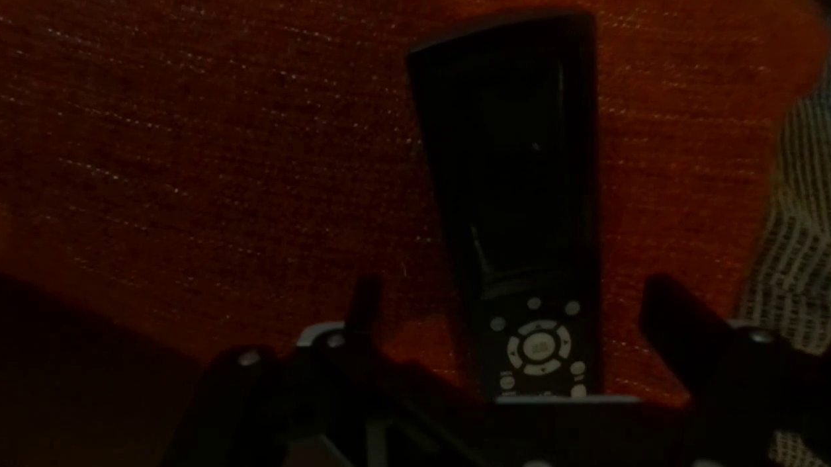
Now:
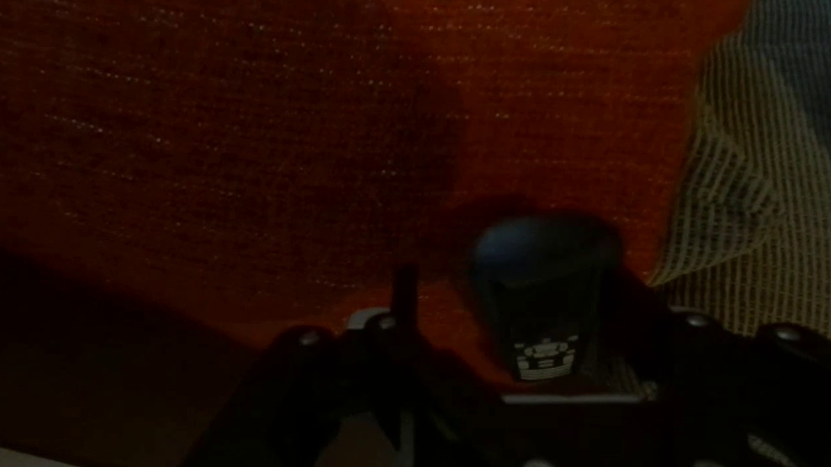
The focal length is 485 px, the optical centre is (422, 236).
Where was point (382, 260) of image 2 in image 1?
[409, 332]
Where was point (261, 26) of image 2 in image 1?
[293, 74]
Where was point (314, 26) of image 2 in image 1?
[350, 76]
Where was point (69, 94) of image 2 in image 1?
[86, 139]
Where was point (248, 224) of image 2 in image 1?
[266, 284]
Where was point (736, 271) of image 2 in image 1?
hidden
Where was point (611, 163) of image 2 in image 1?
[674, 241]
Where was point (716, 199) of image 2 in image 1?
[794, 288]
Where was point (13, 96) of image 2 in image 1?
[28, 138]
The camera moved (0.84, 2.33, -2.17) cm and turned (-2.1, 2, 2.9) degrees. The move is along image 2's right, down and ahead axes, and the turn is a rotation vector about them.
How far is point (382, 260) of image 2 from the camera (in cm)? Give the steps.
Same point in image 1: (409, 332)
Lens distortion: small
With the camera's turn undone = (409, 332) rotated by (2.1, -2, -2.9) degrees = (397, 315)
Disparity in y = 315 − 260 = 55 px
Pixels from centre = 315 − 236 = 79 px
Depth = (focal length × move down − pixels from centre × move ahead) / disparity = (485 × 2.33 − 79 × (-2.17)) / 55 = (1130.05 − (-171.43)) / 55 = 1301.48 / 55 = 23.7 cm
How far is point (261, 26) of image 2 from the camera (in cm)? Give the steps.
Same point in image 1: (293, 74)
Lens distortion: small
With the camera's turn undone = (293, 74) rotated by (2.1, -2, -2.9) degrees = (264, 60)
Disparity in y = 60 − 26 = 34 px
Pixels from centre = 60 − 236 = -176 px
Depth = (focal length × move down − pixels from centre × move ahead) / disparity = (485 × 2.33 − (-176) × (-2.17)) / 34 = (1130.05 − 381.92) / 34 = 748.13 / 34 = 22.0 cm
